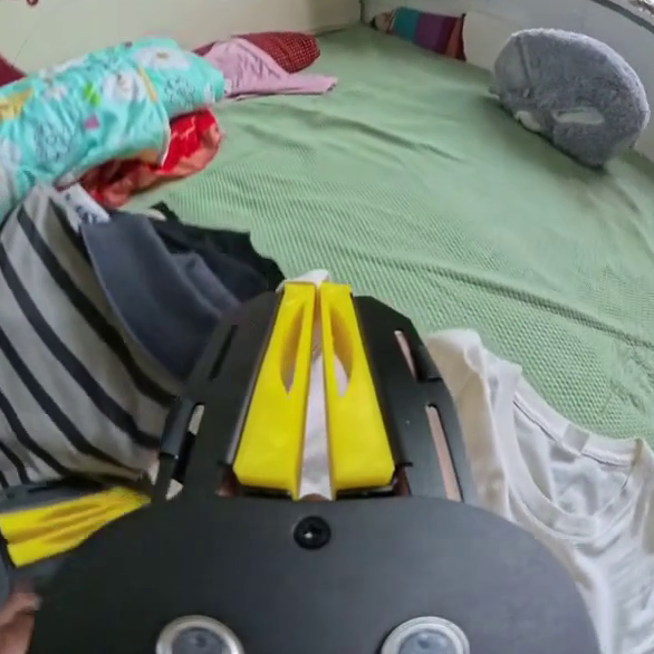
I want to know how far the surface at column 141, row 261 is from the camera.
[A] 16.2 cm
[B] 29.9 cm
[A] 16.2 cm
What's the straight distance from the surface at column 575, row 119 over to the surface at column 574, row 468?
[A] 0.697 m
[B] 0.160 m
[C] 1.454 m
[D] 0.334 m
[A] 0.697 m
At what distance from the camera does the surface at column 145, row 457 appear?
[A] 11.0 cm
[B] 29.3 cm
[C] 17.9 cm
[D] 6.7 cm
[C] 17.9 cm
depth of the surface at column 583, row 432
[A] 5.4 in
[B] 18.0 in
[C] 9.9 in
[C] 9.9 in
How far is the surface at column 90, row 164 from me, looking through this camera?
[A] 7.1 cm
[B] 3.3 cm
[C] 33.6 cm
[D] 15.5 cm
[C] 33.6 cm
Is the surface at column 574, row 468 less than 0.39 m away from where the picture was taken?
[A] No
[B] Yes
[B] Yes
